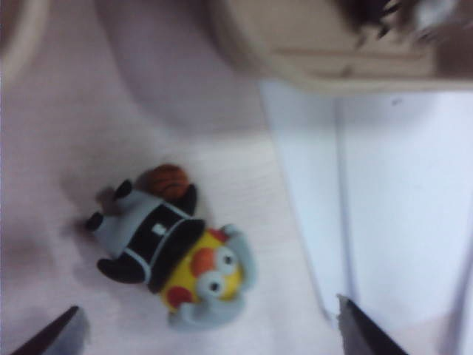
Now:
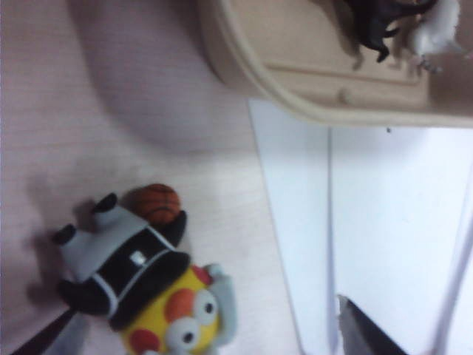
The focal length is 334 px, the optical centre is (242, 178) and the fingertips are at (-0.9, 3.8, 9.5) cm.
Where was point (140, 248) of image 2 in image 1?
[160, 220]
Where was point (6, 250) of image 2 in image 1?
[44, 242]
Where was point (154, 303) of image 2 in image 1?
[180, 263]
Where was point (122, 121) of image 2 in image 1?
[145, 108]
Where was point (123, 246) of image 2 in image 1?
[145, 222]
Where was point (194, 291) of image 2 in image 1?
[212, 249]
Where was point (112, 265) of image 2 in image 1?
[139, 238]
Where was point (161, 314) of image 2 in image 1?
[188, 272]
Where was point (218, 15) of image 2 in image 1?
[222, 9]
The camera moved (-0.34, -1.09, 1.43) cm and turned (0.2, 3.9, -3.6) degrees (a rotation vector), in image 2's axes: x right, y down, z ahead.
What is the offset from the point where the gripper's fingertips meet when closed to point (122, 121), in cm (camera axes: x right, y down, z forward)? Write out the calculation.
Same point in image 1: (145, 108)
Lens distortion: small
Without the rotation = (145, 108) rotated by (-0.2, -3.9, 3.6) degrees = (125, 101)
Disparity in y = 101 - 121 = -20 px
Pixels from centre = 101 - 178 = -77 px
Depth = (focal length × move down - pixels from centre × move ahead) / disparity = (334 × (-1.09) - (-77) × 1.43) / (-20) = (-364.06 - (-110.11)) / (-20) = -253.95 / (-20) = 12.7 cm
Right of the camera = (x - centre x) × depth / focal length = (122 - 242) × 12.7 / 334 = -4.6 cm
Down from the camera = (y - centre y) × depth / focal length = (121 - 178) × 12.7 / 334 = -2.2 cm
Offset = (right, down, depth) - fingertips = (-4.6, -2.2, 12.7) - (-0.9, 3.8, 9.5) = (-3.7, -6.0, 3.2) cm
Between the fingers? no
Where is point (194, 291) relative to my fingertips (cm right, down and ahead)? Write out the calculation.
Same point in image 1: (212, 249)
Lens distortion: small
Without the rotation = (212, 249) rotated by (-0.2, -3.9, 3.6) degrees = (184, 248)
Disparity in y = 248 - 291 = -43 px
Pixels from centre = 248 - 178 = 70 px
Depth = (focal length × move down - pixels from centre × move ahead) / disparity = (334 × (-1.09) - 70 × 1.43) / (-43) = (-364.06 - 100.1) / (-43) = -464.16 / (-43) = 10.8 cm
Right of the camera = (x - centre x) × depth / focal length = (194 - 242) × 10.8 / 334 = -1.6 cm
Down from the camera = (y - centre y) × depth / focal length = (291 - 178) × 10.8 / 334 = 3.7 cm
Offset = (right, down, depth) - fingertips = (-1.6, 3.7, 10.8) - (-0.9, 3.8, 9.5) = (-0.7, -0.1, 1.3) cm
Between the fingers? maybe
